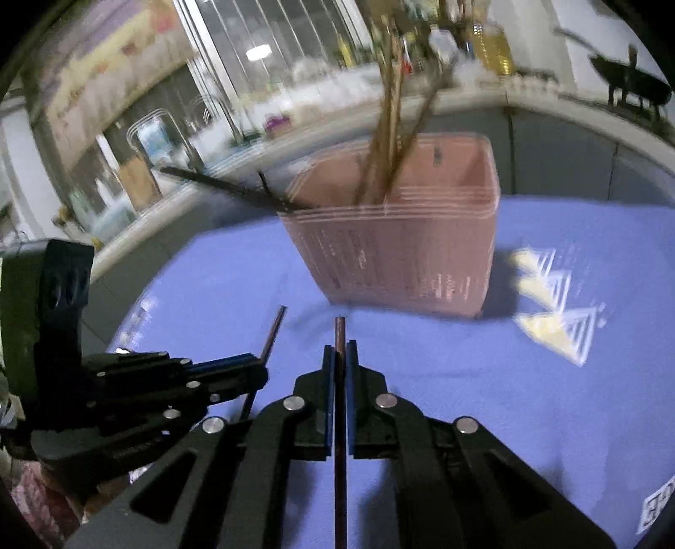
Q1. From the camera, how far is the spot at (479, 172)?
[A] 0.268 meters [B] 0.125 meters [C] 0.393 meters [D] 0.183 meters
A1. D

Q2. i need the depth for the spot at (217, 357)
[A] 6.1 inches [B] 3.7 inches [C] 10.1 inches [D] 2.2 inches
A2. C

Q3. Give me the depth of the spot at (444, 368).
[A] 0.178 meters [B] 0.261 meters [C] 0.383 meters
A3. A

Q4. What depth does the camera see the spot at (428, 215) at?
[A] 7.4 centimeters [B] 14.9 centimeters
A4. B

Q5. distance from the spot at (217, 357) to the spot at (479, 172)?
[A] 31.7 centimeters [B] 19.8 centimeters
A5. A

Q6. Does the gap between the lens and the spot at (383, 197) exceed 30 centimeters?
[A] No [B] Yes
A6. A

